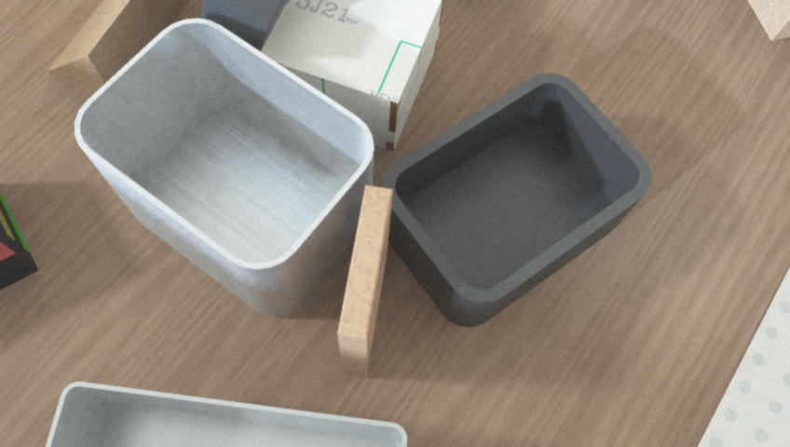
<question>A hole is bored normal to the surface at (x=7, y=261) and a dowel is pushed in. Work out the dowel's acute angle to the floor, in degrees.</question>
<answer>0 deg</answer>
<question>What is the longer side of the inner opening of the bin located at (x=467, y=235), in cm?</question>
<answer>11cm</answer>
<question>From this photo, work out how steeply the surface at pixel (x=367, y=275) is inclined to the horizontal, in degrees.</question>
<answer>0 deg</answer>
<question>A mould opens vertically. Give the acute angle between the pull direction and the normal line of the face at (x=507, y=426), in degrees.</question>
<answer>0 deg</answer>
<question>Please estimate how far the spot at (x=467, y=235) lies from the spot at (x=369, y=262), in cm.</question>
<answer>10cm</answer>
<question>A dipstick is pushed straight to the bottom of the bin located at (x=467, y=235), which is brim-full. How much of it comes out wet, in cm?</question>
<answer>4cm</answer>
